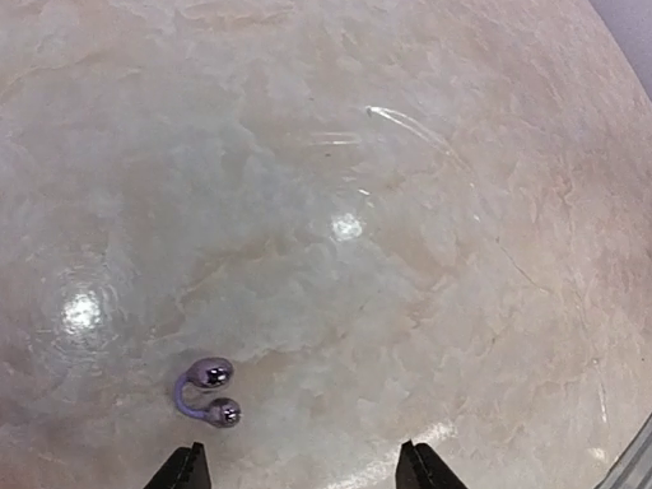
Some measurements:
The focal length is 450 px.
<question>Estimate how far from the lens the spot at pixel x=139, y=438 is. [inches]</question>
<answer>Approximately 6.3 inches</answer>
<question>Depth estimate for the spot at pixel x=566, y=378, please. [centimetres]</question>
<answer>Approximately 26.8 centimetres</answer>
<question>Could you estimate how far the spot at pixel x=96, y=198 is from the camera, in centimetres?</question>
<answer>Approximately 18.2 centimetres</answer>
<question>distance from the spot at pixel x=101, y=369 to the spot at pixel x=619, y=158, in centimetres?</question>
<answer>Approximately 48.9 centimetres</answer>
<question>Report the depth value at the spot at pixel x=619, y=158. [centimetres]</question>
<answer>Approximately 40.1 centimetres</answer>
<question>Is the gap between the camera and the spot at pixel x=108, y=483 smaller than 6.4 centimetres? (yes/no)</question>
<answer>No</answer>
